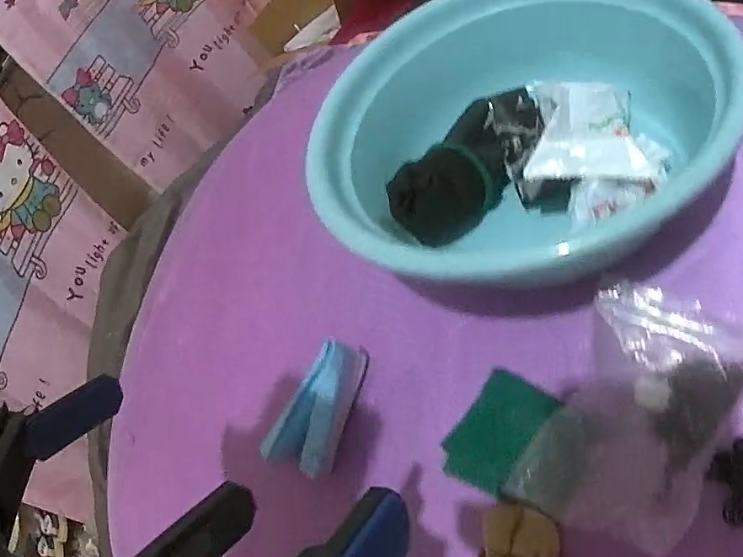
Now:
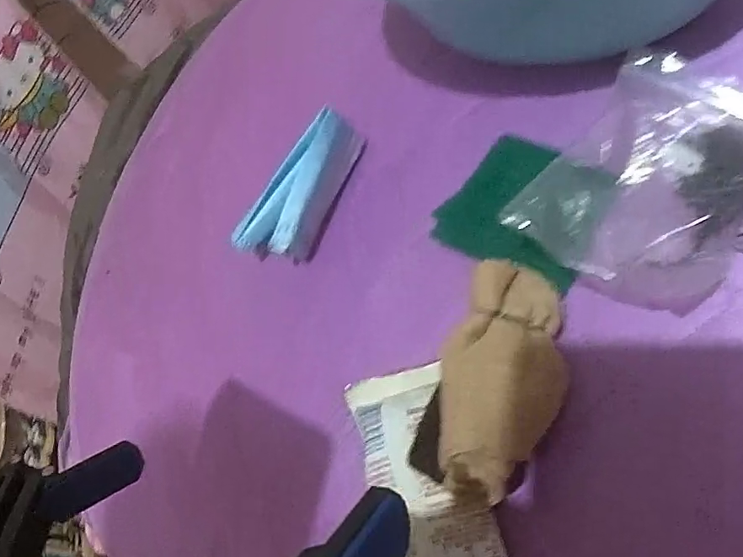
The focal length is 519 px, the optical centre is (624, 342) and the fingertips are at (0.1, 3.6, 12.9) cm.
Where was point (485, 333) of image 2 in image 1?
out of view
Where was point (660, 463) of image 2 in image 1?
out of view
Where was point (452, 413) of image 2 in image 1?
out of view
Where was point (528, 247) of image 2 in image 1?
[528, 491]
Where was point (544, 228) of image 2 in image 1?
[539, 483]
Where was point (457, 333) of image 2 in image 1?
out of view
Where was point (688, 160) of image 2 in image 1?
[659, 396]
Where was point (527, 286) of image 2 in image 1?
[531, 533]
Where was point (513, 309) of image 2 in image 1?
[521, 551]
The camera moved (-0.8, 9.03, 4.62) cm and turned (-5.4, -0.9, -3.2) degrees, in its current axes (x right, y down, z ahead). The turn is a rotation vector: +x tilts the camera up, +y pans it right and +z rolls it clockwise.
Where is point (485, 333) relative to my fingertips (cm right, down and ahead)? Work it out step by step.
Same point in image 1: out of view, so can't triangulate
Depth by eye ≈ 19.3 cm
Right of the camera = (x - centre x) × depth / focal length = (485 - 624) × 19.3 / 519 = -5.2 cm
Down from the camera = (y - centre y) × depth / focal length = (333 - 342) × 19.3 / 519 = -0.3 cm
Offset = (right, down, depth) - fingertips = (-5.2, -0.3, 19.3) - (0.1, 3.6, 12.9) = (-5.3, -3.9, 6.4) cm
Between the fingers? no
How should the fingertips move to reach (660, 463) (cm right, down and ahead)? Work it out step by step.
Same point in image 1: out of view, so can't triangulate
Depth by eye ≈ 20.3 cm
Right of the camera = (x - centre x) × depth / focal length = (660 - 624) × 20.3 / 519 = 1.4 cm
Down from the camera = (y - centre y) × depth / focal length = (463 - 342) × 20.3 / 519 = 4.7 cm
Offset = (right, down, depth) - fingertips = (1.4, 4.7, 20.3) - (0.1, 3.6, 12.9) = (1.3, 1.1, 7.4) cm
Between the fingers? no
